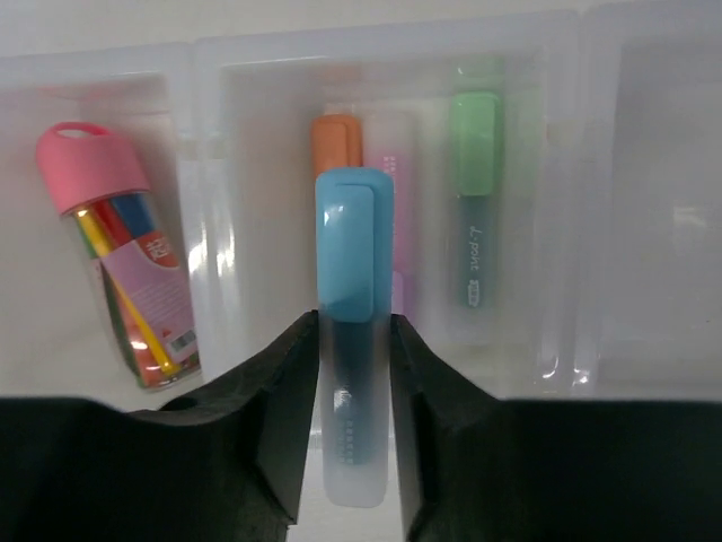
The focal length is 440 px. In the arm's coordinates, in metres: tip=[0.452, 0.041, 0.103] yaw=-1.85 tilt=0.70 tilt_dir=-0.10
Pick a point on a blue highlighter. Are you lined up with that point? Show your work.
Blue highlighter: pixel (353, 248)
Spot straight below the gripper: (353, 324)
Gap right in the image ≈ 0.003 m
Gap up in the image ≈ 0.028 m
Image right, in the arm's axes = (cos(yaw), sin(yaw)) = (cos(-1.85), sin(-1.85)) = (-0.276, -0.961)
Image up, in the arm's axes = (-sin(yaw), cos(yaw)) = (0.961, -0.276)
Move = gap right * image right + gap up * image up = 0.003 * (-0.276, -0.961) + 0.028 * (0.961, -0.276) = (0.026, -0.011) m
Goal = tip + move = (0.452, 0.041) + (0.026, -0.011) = (0.478, 0.030) m
Distance to move = sqrt(0.026^2 + (-0.011)^2) = 0.028 m
Lined up (within 0.02 m)? 0.028 >= 0.02, so no
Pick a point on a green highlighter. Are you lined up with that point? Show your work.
Green highlighter: pixel (475, 169)
Spot straight below the gripper: (353, 324)
Gap right in the image ≈ 0.043 m
Gap up in the image ≈ 0.054 m
Image right, in the arm's axes = (cos(yaw), sin(yaw)) = (cos(-1.85), sin(-1.85)) = (-0.276, -0.961)
Image up, in the arm's axes = (-sin(yaw), cos(yaw)) = (0.961, -0.276)
Move = gap right * image right + gap up * image up = 0.043 * (-0.276, -0.961) + 0.054 * (0.961, -0.276) = (0.040, -0.056) m
Goal = tip + move = (0.452, 0.041) + (0.040, -0.056) = (0.492, -0.015) m
Distance to move = sqrt(0.040^2 + (-0.056)^2) = 0.069 m
Lined up (within 0.02 m)? 0.069 >= 0.02, so no
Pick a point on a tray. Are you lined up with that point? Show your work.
Tray: pixel (384, 43)
Spot straight below the gripper: (353, 324)
Gap right in the image ≈ 0.009 m
Gap up in the image ≈ 0.091 m
Image right, in the arm's axes = (cos(yaw), sin(yaw)) = (cos(-1.85), sin(-1.85)) = (-0.276, -0.961)
Image up, in the arm's axes = (-sin(yaw), cos(yaw)) = (0.961, -0.276)
Move = gap right * image right + gap up * image up = 0.009 * (-0.276, -0.961) + 0.091 * (0.961, -0.276) = (0.085, -0.034) m
Goal = tip + move = (0.452, 0.041) + (0.085, -0.034) = (0.537, 0.007) m
Distance to move = sqrt(0.085^2 + (-0.034)^2) = 0.092 m
Lined up (within 0.02 m)? 0.092 >= 0.02, so no
